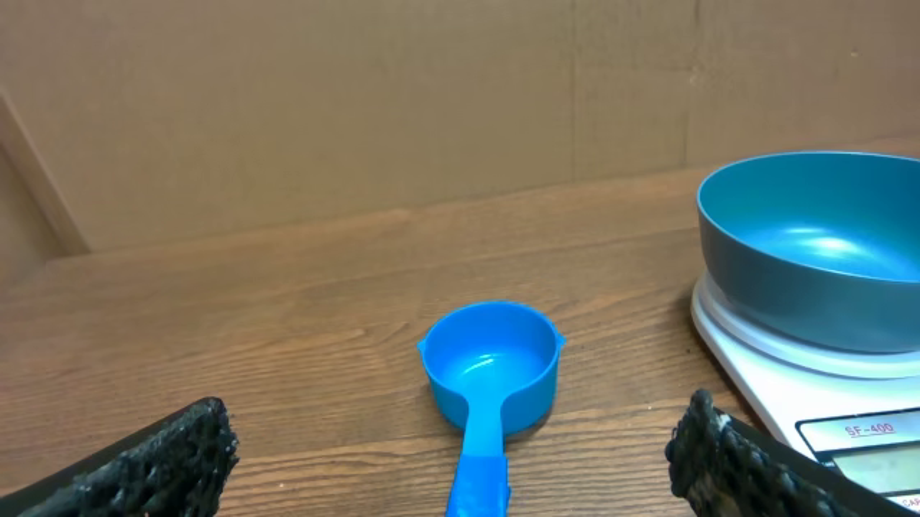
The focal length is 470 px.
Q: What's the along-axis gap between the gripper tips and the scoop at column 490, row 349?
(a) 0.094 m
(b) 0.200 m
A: (b) 0.200 m
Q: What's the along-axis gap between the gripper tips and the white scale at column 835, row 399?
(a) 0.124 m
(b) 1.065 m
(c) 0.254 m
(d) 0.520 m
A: (a) 0.124 m
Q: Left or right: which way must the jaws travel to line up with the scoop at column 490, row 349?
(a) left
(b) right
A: (b) right
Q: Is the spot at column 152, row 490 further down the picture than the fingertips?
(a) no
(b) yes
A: (b) yes
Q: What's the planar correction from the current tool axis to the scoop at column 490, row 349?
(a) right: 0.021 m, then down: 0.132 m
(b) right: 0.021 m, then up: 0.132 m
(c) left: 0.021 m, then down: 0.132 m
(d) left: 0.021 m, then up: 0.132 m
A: (a) right: 0.021 m, then down: 0.132 m
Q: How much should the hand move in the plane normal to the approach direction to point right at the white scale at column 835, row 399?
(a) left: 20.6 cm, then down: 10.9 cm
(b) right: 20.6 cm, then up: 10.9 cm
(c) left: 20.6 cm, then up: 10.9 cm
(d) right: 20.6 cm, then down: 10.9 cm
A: (d) right: 20.6 cm, then down: 10.9 cm
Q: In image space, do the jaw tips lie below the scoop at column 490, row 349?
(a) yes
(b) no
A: (a) yes
